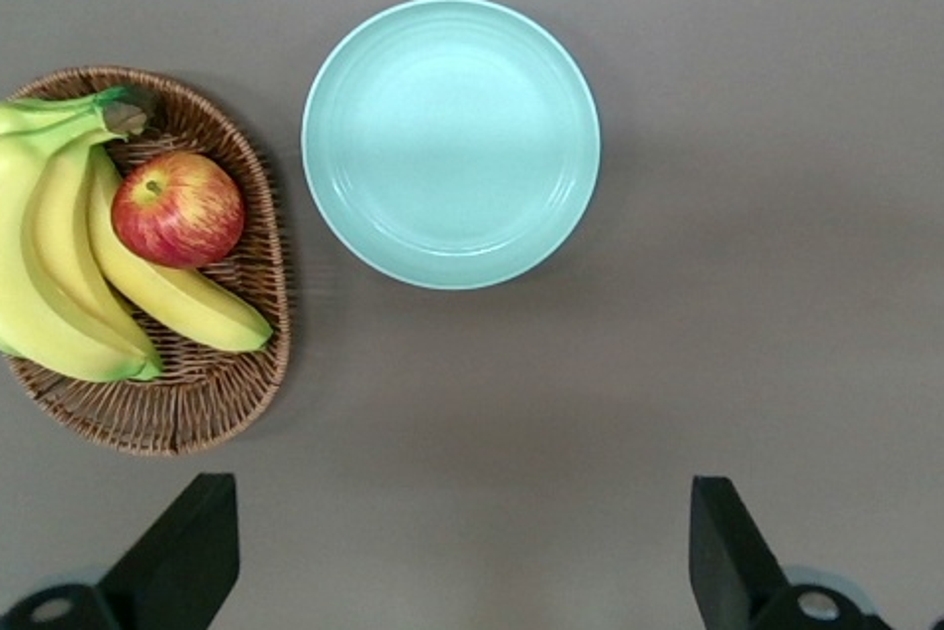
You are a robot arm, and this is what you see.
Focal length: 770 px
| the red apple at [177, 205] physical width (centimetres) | 7.7 |
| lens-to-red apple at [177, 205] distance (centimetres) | 46.8 |
